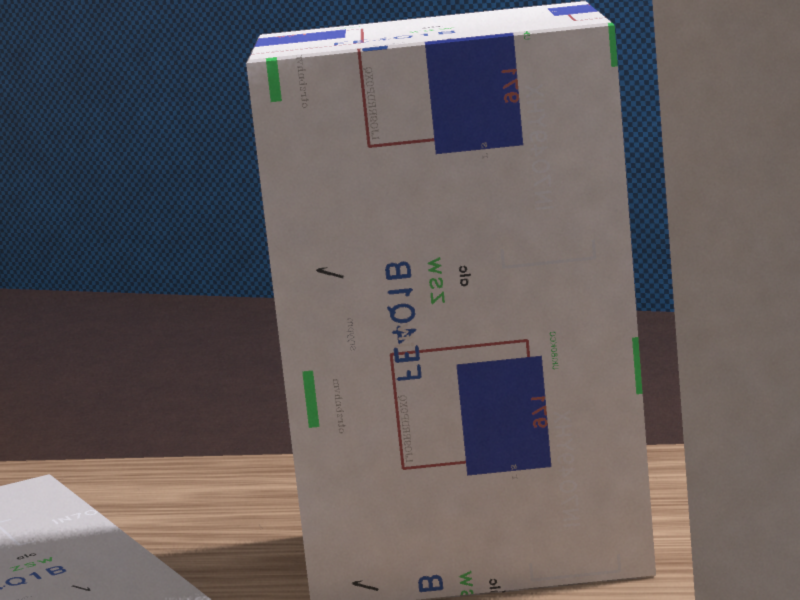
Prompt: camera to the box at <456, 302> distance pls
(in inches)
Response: 21.8 inches.

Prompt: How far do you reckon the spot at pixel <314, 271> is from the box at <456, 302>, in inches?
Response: 1.6 inches

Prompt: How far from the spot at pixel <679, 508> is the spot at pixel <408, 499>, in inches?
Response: Approximately 4.1 inches.

